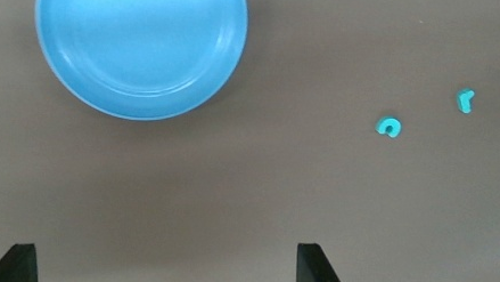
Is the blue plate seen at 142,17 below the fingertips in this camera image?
No.
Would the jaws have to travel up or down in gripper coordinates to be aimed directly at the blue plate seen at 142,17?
Up.
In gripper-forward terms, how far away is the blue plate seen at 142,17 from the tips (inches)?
Roughly 11.0 inches.
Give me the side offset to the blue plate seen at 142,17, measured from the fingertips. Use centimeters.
Left: 4.2 centimeters.
